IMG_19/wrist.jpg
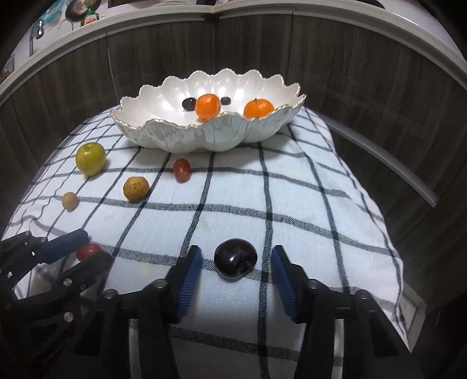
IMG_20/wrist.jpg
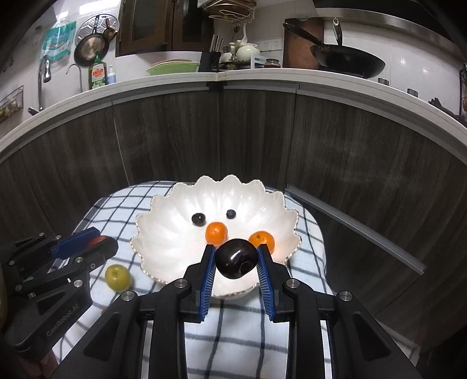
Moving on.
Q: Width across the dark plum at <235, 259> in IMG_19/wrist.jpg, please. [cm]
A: 3 centimetres
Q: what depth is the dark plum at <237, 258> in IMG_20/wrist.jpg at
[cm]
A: 11 centimetres
